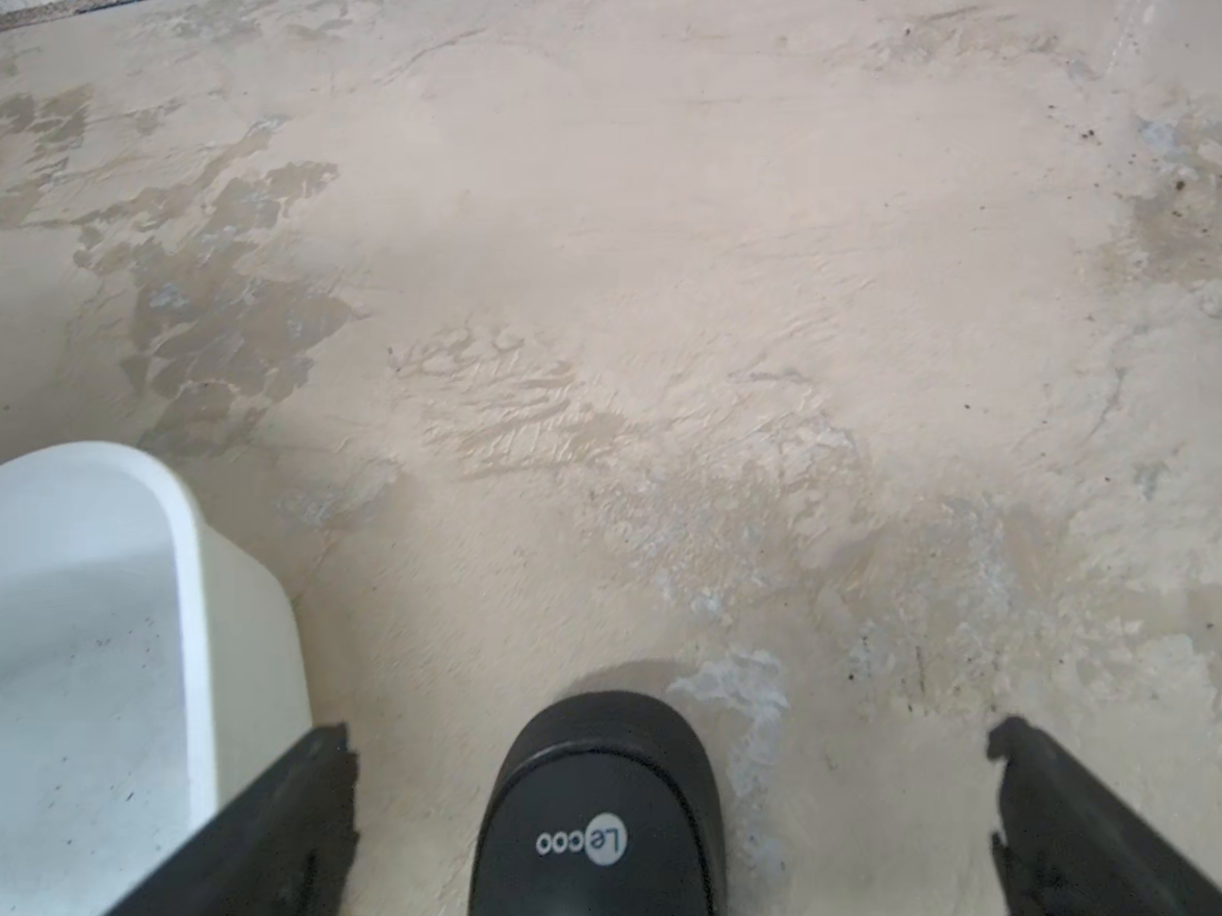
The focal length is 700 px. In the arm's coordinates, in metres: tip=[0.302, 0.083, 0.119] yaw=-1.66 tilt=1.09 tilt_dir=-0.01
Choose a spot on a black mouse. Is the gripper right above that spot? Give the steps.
Black mouse: pixel (599, 871)
Where the gripper would land: (734, 837)
Gap right in the image ≈ -0.028 m
Gap up in the image ≈ -0.008 m
Image right, in the arm's axes = (cos(yaw), sin(yaw)) = (cos(-1.66), sin(-1.66)) = (-0.089, -0.996)
Image up, in the arm's axes = (-sin(yaw), cos(yaw)) = (0.996, -0.089)
Move = gap right × image right + gap up × image up = -0.028 × (-0.089, -0.996) + (-0.008) × (0.996, -0.089) = (-0.005, 0.029) m
Target = tip + move = (0.302, 0.083) + (-0.005, 0.029) = (0.297, 0.112) m
Length of the move = √((-0.005)² + 0.029²) = 0.029 m
Lined up (within 0.02 m)? 0.029 ≥ 0.02, so no
